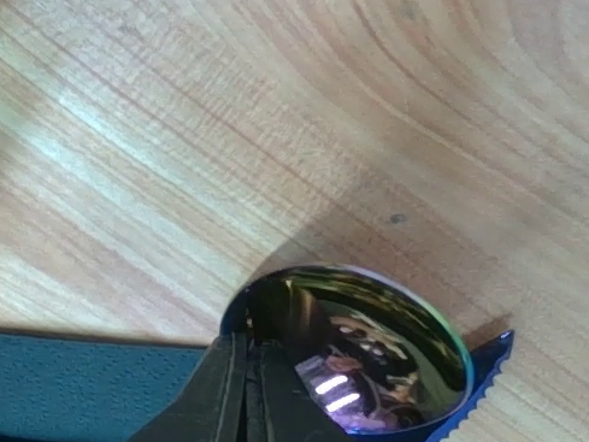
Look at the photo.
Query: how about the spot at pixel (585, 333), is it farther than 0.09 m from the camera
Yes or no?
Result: Yes
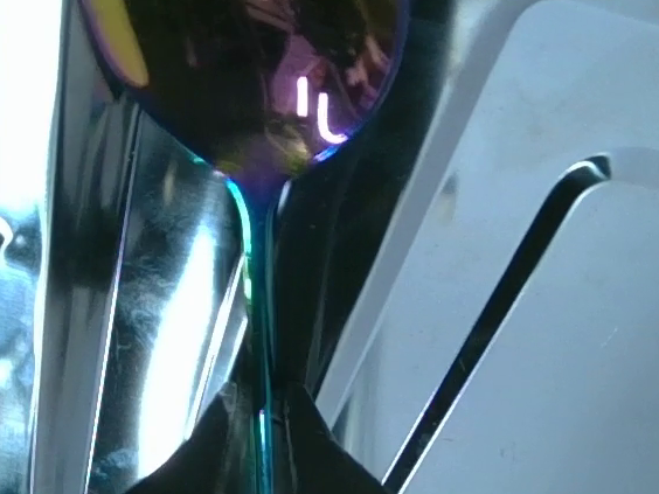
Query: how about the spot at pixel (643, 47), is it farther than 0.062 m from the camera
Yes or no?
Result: Yes
